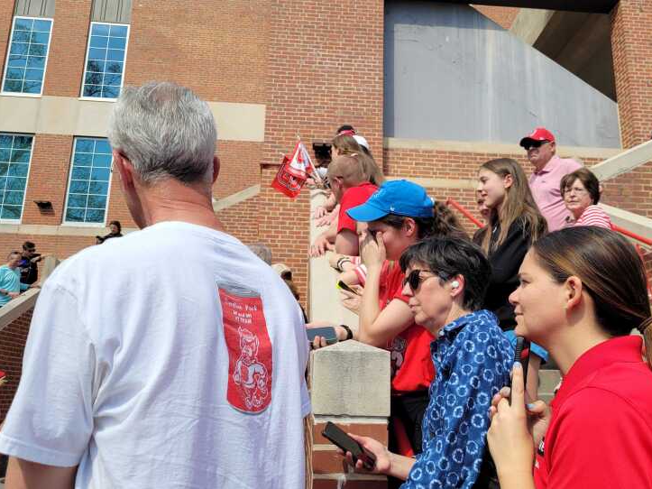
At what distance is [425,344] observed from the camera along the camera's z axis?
2.77 metres

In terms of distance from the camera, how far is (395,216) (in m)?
3.26

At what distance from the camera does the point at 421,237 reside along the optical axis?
3314mm

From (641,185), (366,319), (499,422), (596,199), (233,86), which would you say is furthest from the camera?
(233,86)

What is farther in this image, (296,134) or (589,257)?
(296,134)

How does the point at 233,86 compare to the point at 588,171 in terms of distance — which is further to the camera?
the point at 233,86

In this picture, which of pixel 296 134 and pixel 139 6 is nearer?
pixel 296 134

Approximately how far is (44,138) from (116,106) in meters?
20.8

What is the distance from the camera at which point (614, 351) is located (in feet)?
4.98

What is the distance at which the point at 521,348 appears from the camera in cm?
185

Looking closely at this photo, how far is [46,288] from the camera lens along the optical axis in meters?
1.20

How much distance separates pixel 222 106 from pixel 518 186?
705 inches

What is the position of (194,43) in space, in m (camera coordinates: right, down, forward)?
(-4.45, -6.80, 21.00)

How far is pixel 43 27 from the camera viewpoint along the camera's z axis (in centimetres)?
2106

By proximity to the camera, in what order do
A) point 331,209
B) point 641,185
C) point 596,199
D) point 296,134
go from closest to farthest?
point 596,199 < point 331,209 < point 641,185 < point 296,134

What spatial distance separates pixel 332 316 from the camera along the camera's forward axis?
4.42 meters

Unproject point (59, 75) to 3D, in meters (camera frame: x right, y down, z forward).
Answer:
(-8.72, -5.55, 20.51)

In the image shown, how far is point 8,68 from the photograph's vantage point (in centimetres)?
2064

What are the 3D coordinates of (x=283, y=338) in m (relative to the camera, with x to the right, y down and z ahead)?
(-0.10, 0.22, 1.47)

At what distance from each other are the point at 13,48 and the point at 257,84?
815cm

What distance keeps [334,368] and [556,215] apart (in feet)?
12.8

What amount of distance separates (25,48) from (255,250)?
19.7m

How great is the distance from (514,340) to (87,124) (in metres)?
20.1
